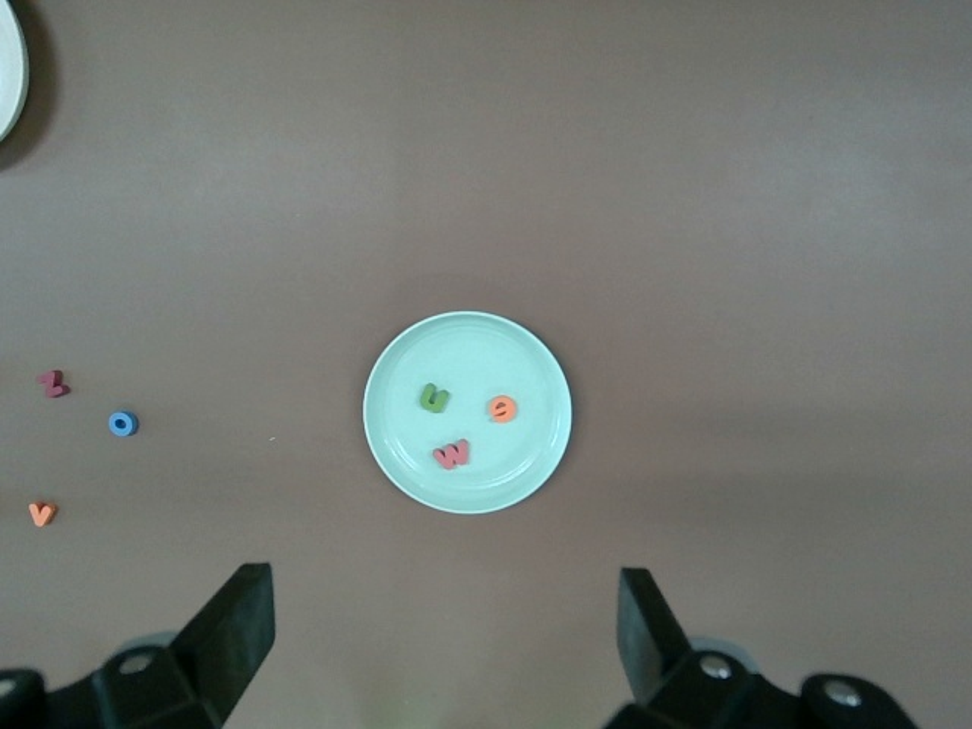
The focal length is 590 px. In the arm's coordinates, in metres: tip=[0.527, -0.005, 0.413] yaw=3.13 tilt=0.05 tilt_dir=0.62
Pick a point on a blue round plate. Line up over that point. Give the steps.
Blue round plate: at (474, 356)
Going straight down, the gripper lands at: (493, 366)
Error right in the picture ~ -0.017 m
Error up in the picture ~ 0.011 m
Picture right, in the arm's axes = (cos(yaw), sin(yaw)) = (cos(3.13), sin(3.13)) = (-1.000, 0.012)
Picture up, in the arm's axes = (-sin(yaw), cos(yaw)) = (-0.012, -1.000)
Move = error right * picture right + error up * picture up = -0.017 * (-1.000, 0.012) + 0.011 * (-0.012, -1.000) = (0.017, -0.011) m
Goal = tip + move = (0.527, -0.005) + (0.017, -0.011) = (0.544, -0.016) m
Distance to move = sqrt(0.017**2 + (-0.011)**2) = 0.02025 m
Lined up to begin with (within 0.02 m)? 0.02025 >= 0.02, so no
